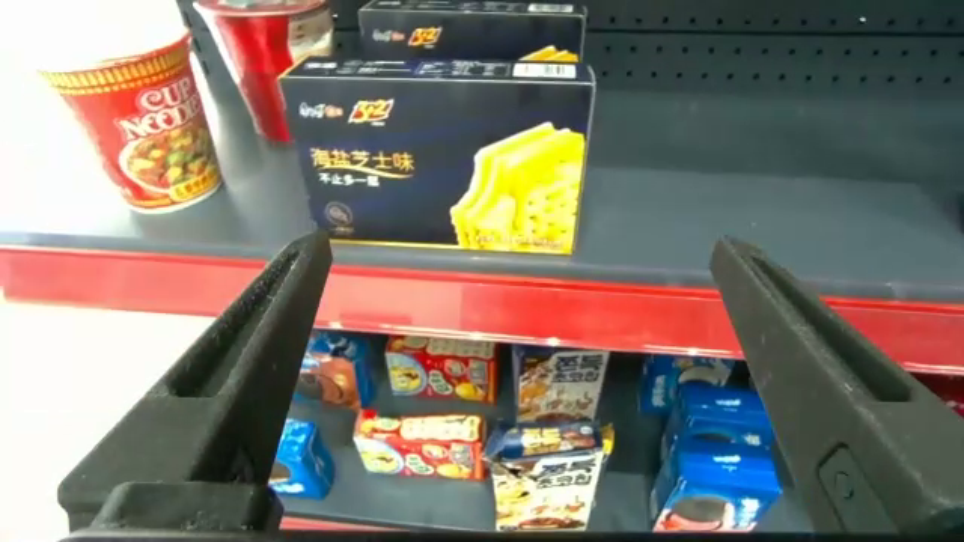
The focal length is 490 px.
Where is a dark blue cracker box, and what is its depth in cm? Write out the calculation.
Position in the image: (445, 158)
Opposite edges: (296, 151), (583, 159)
Apparent size = √((583 − 296)² + (159 − 151)²) = 287 px
Real size ≈ 17.4 cm
Distance = focal length × real size / apparent size = 490 × 17.4 / 287 = 29.7 cm
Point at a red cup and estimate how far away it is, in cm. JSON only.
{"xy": [264, 47], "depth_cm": 39.4}
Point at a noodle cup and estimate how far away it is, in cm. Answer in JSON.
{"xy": [134, 121], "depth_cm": 31.8}
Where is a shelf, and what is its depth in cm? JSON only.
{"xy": [799, 181], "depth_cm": 38.2}
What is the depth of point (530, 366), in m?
0.621
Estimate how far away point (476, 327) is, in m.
0.331
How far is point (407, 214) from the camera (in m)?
0.320
